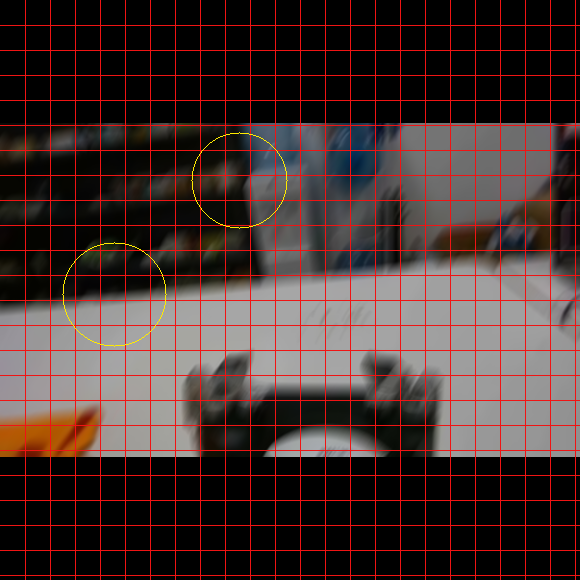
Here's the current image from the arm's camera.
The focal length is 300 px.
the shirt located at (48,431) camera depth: 384 millimetres
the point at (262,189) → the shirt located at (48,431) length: 1343 millimetres
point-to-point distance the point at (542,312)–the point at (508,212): 1838 millimetres
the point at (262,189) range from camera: 1510 millimetres
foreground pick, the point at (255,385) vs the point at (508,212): the point at (255,385)
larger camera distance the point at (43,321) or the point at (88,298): the point at (88,298)
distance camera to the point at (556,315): 439 millimetres
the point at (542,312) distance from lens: 447 millimetres
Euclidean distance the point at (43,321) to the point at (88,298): 1701 millimetres
